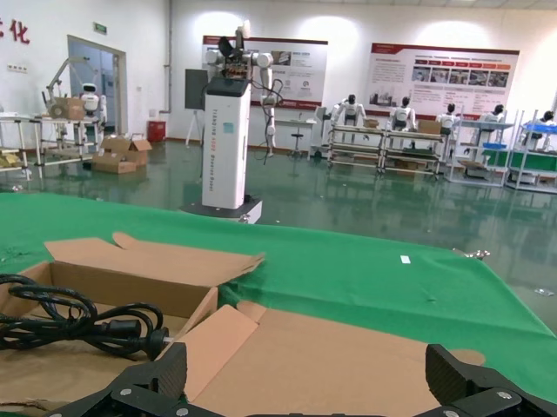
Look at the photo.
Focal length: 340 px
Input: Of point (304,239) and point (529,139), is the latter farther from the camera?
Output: yes
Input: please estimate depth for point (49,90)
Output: about 4.74 m
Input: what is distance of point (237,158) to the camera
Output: about 2.51 m
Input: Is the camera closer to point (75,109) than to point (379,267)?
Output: no
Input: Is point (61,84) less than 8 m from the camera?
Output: yes
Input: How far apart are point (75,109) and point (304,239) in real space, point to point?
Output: about 4.98 m
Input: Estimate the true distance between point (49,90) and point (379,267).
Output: about 5.64 m
